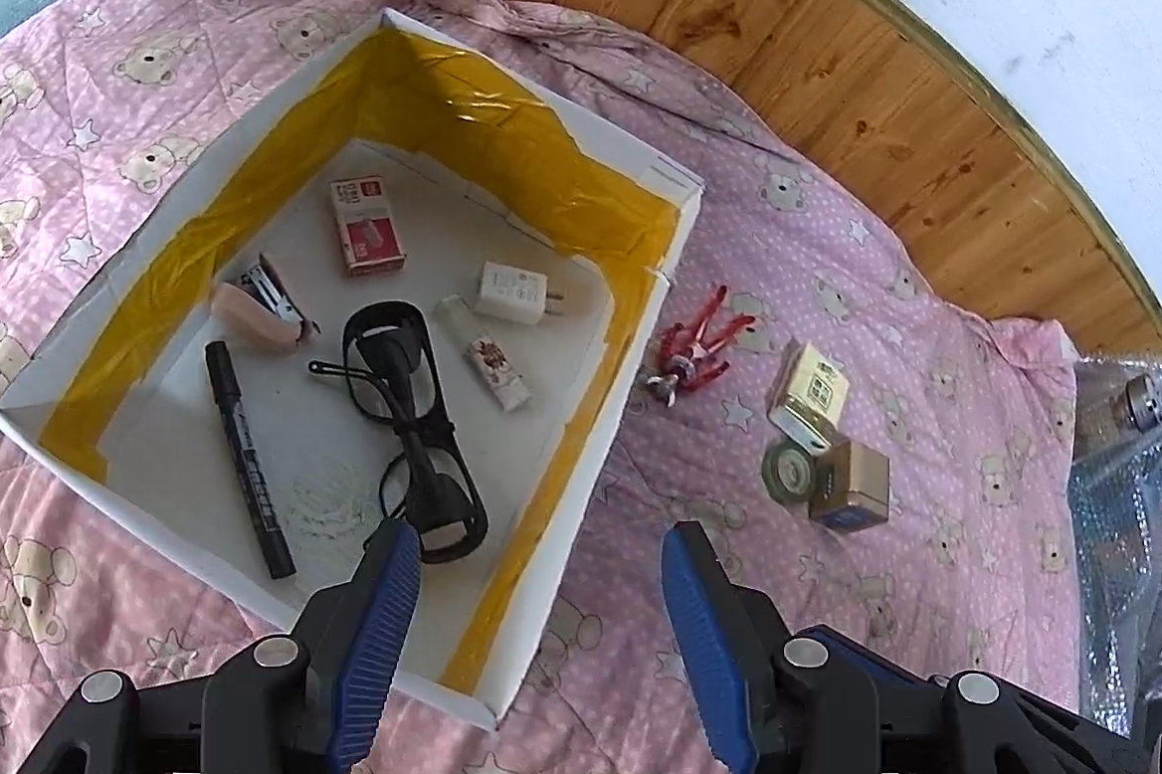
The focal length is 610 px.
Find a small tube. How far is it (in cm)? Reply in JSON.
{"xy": [486, 359], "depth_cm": 36.8}
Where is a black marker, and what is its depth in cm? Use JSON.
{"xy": [227, 390], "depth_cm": 30.2}
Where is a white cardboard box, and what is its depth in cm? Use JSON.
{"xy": [149, 463], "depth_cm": 27.7}
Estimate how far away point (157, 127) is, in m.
0.360
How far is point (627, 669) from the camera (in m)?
0.325
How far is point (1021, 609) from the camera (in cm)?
45.9
